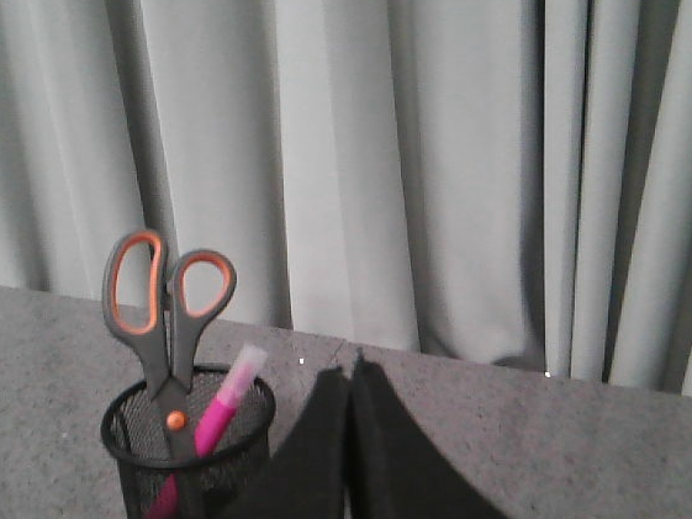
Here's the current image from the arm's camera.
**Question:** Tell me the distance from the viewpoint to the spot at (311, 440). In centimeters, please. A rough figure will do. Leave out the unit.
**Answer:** 8

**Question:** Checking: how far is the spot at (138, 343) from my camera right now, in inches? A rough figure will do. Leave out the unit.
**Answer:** 14

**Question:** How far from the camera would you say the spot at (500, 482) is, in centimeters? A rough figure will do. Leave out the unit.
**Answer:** 41

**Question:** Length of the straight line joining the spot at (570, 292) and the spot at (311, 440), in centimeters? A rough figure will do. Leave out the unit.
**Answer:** 48

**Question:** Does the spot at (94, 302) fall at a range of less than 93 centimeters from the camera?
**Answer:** Yes

